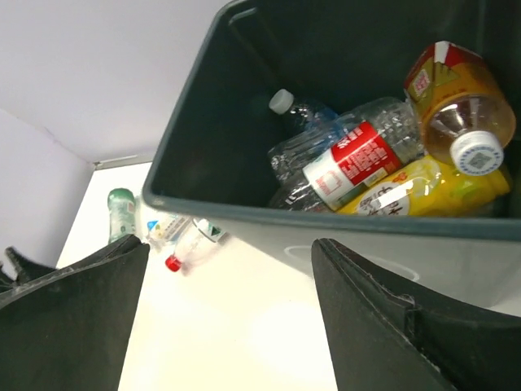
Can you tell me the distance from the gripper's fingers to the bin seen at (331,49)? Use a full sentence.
The bin seen at (331,49) sits 13.9 in from the gripper's fingertips.
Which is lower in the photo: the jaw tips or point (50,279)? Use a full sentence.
In the photo, point (50,279) appears lower than the jaw tips.
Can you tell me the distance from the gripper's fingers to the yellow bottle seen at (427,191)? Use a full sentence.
The yellow bottle seen at (427,191) sits 9.8 in from the gripper's fingertips.
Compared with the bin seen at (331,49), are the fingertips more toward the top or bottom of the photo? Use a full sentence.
The fingertips are closer to the bottom edge than the bin seen at (331,49).
